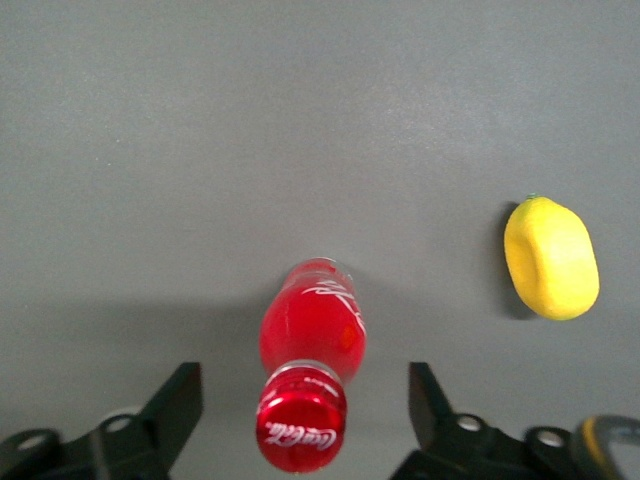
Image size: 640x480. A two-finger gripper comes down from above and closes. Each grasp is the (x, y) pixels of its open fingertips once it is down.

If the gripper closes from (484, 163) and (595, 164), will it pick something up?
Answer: No

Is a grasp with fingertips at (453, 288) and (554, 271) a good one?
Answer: No

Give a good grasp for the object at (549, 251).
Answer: [[487, 257], [597, 252]]

